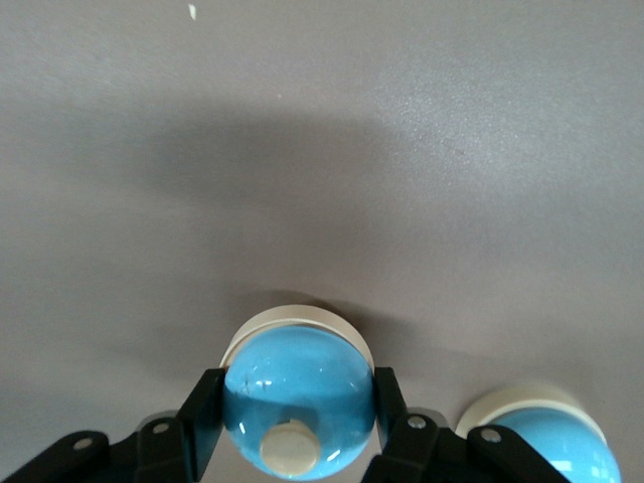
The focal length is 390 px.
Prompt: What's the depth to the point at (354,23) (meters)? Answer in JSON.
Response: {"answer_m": 0.146}

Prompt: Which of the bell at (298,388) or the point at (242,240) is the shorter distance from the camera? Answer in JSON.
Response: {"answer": "bell at (298,388)"}

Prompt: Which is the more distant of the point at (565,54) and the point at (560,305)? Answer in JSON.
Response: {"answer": "point at (560,305)"}

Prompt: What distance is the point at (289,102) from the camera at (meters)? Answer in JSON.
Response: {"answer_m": 0.155}

